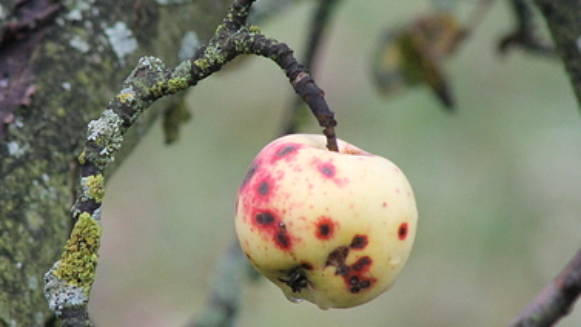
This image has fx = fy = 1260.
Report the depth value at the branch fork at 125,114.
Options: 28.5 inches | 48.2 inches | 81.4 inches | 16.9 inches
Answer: 16.9 inches
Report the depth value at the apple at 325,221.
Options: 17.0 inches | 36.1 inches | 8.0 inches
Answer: 17.0 inches
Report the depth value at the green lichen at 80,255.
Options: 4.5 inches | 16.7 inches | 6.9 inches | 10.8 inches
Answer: 16.7 inches
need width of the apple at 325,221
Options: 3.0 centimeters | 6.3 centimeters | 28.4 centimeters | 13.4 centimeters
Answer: 6.3 centimeters
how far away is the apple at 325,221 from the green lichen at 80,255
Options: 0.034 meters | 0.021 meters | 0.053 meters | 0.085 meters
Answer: 0.085 meters
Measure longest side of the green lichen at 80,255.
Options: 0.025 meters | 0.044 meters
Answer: 0.025 meters
